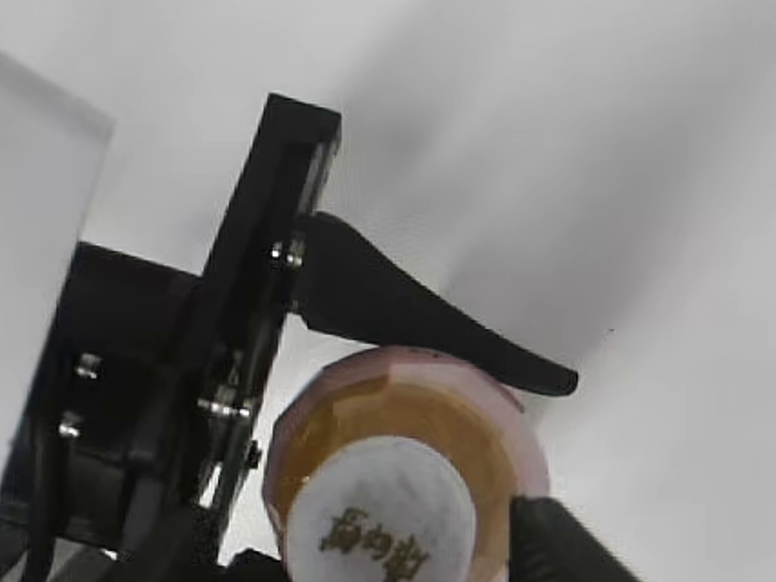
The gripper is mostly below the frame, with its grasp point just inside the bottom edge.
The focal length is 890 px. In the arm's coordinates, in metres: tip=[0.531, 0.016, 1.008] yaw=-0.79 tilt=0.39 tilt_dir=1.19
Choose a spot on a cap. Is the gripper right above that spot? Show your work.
Cap: pixel (384, 535)
Spot straight below the gripper: (376, 542)
Offset right in the picture ≈ 0.001 m
Offset up in the picture ≈ 0.001 m
Picture right, in the arm's axes = (cos(yaw), sin(yaw)) = (cos(-0.79), sin(-0.79)) = (0.704, -0.710)
Picture up, in the arm's axes = (-sin(yaw), cos(yaw)) = (0.710, 0.704)
Move = offset right * picture right + offset up * picture up = 0.001 * (0.704, -0.710) + 0.001 * (0.710, 0.704) = (0.001, 0.000) m
Target = tip + move = (0.531, 0.016) + (0.001, 0.000) = (0.532, 0.016) m
Distance to move = sqrt(0.001^2 + 0.000^2) = 0.001 m
Lined up (within 0.02 m)? 0.001 < 0.02, so yes
